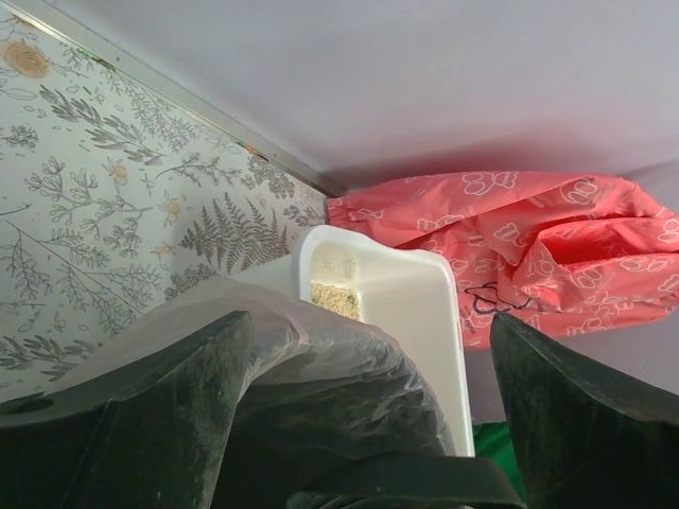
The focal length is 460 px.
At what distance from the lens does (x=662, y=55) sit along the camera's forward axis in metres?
0.428

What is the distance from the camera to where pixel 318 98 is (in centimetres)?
51.9

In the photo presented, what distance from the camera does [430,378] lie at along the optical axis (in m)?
0.604

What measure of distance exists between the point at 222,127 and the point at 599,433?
1.724 feet

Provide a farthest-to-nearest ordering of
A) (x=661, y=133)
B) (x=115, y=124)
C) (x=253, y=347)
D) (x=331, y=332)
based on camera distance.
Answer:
(x=661, y=133), (x=115, y=124), (x=331, y=332), (x=253, y=347)

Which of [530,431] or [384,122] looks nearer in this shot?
[530,431]

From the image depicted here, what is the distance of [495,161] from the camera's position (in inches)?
24.90

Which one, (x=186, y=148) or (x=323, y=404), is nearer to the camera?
(x=323, y=404)

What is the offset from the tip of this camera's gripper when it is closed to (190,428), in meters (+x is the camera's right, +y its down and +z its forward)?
(-0.043, 0.018, -0.045)

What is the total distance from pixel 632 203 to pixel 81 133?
58.5 centimetres

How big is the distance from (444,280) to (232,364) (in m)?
0.504

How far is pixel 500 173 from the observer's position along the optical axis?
21.78 inches

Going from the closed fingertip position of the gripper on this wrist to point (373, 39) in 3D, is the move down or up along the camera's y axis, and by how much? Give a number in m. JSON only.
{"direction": "up", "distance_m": 0.224}

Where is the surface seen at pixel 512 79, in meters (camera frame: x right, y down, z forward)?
(0.185, -0.187, 0.471)

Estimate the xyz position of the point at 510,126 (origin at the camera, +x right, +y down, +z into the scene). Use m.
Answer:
(0.215, -0.160, 0.554)

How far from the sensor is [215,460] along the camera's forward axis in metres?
0.119

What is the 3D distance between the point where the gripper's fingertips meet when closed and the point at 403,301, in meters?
0.497

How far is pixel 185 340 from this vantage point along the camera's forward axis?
114mm

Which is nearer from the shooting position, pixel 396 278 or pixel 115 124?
pixel 115 124

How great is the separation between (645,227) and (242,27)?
515 mm

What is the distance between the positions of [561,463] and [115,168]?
430 mm

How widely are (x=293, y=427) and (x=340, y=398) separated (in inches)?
1.77

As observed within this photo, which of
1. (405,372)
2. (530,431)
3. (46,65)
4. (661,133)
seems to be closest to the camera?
(530,431)

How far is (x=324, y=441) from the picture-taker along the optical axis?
26.7cm

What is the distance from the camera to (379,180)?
2.298 ft

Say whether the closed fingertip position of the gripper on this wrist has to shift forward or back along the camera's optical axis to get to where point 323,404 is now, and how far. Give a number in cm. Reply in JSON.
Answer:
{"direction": "forward", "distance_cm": 10.5}

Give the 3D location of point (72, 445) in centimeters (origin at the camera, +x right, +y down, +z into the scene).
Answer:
(-3.6, 2.6, 6.5)
